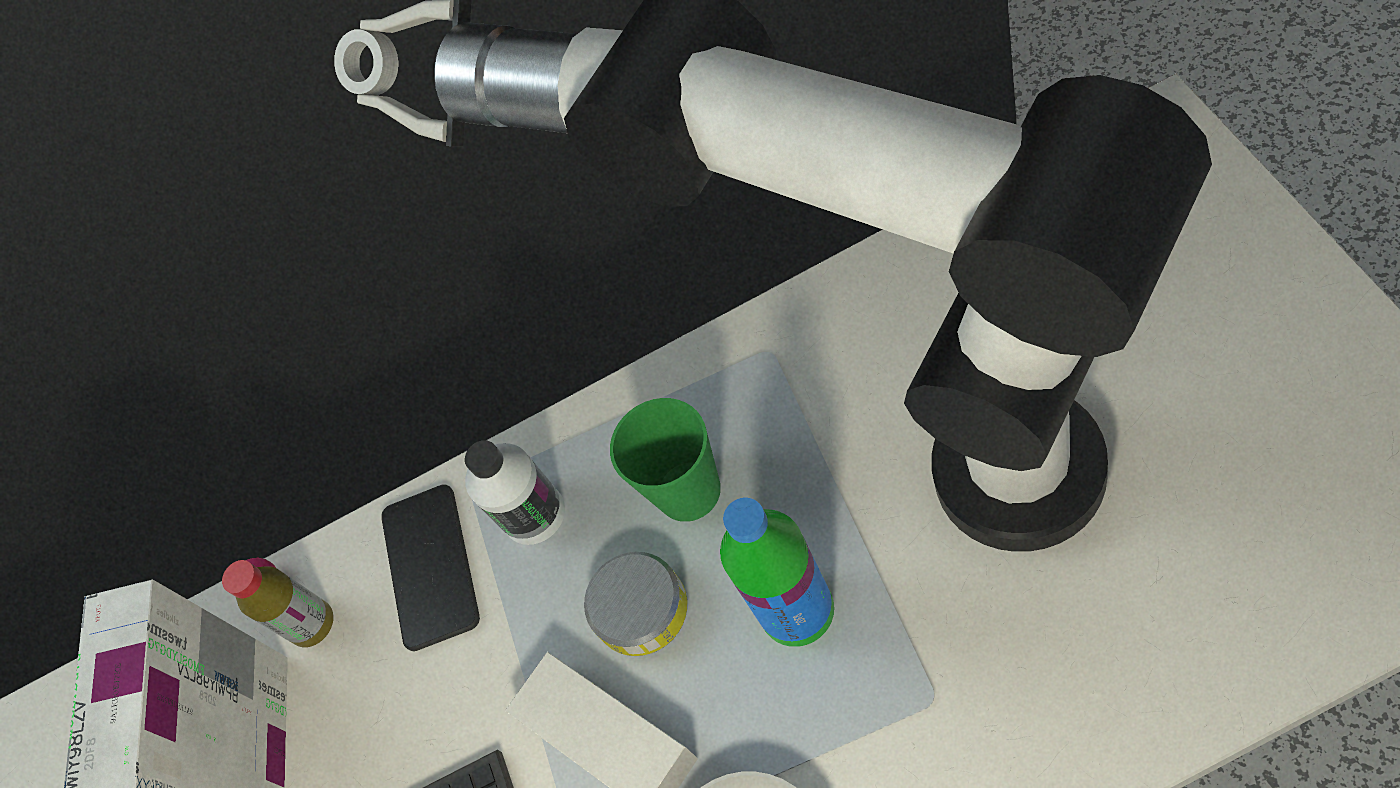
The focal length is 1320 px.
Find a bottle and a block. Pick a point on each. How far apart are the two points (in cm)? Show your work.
Bottle: pixel (775, 573), depth ≈ 97.3 cm
Block: pixel (598, 730), depth ≈ 106.5 cm
Gap across the image ≈ 19.6 cm
Depth gap = 106.5 - 97.3 = 9.2 cm
Straight-line distance = √(gap across the image² + depth gap²) = √(19.6² + 9.2²) = 21.7 cm
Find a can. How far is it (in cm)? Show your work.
Location: (635, 603)
Opposite edges: (600, 567), (672, 639)
Apparent size = √((672 - 600)² + (639 - 567)²) = 102 px
True size ≈ 8.9 cm
Depth = focal length · true size / apparent size = 1320 · 8.9 / 102 = 115.2 cm
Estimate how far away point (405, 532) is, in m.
1.243
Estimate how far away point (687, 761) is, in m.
1.059
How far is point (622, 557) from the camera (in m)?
1.141
